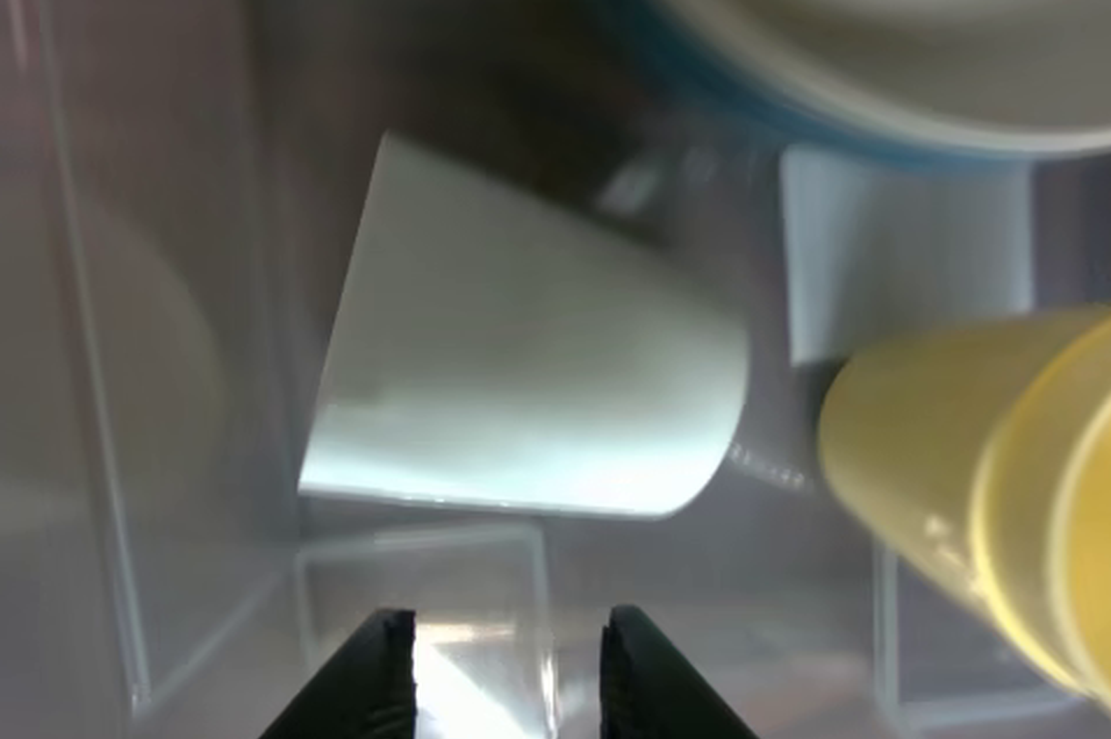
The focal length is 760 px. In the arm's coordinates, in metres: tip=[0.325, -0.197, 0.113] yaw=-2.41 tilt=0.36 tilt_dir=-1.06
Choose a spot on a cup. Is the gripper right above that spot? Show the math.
Cup: at (1026, 435)
Going straight down, the gripper lands at: (455, 452)
Offset right in the image ~ 0.094 m
Offset up in the image ~ 0.022 m
Image right, in the arm's axes = (cos(yaw), sin(yaw)) = (cos(-2.41), sin(-2.41)) = (-0.744, -0.668)
Image up, in the arm's axes = (-sin(yaw), cos(yaw)) = (0.668, -0.744)
Move = offset right * image right + offset up * image up = 0.094 * (-0.744, -0.668) + 0.022 * (0.668, -0.744) = (-0.055, -0.079) m
New position = tip + move = (0.325, -0.197) + (-0.055, -0.079) = (0.270, -0.276) m
Length of the move = sqrt((-0.055)**2 + (-0.079)**2) = 0.096 m
Lined up (within 0.02 m)? 0.096 >= 0.02, so no
